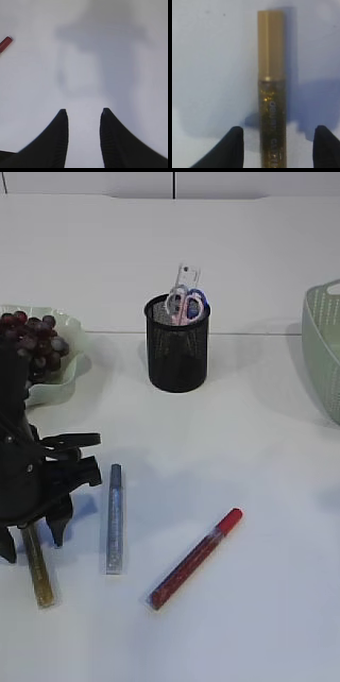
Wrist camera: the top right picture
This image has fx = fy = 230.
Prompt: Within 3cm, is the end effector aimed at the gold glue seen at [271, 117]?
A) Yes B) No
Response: A

